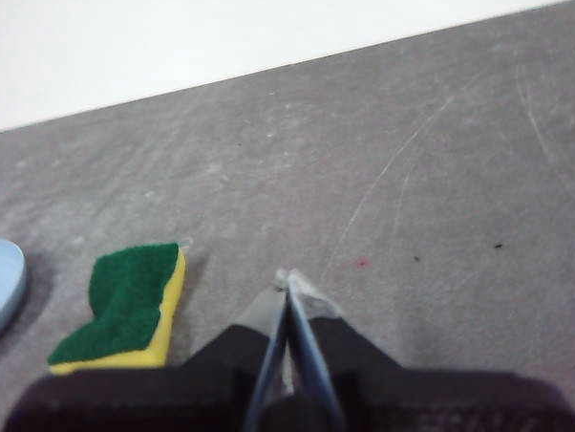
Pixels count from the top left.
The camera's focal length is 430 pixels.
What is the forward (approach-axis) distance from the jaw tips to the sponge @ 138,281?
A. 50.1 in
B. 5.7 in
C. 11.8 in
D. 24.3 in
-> B.
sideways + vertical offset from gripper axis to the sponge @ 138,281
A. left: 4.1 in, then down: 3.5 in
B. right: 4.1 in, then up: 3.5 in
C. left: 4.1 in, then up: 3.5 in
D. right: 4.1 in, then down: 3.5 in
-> A.
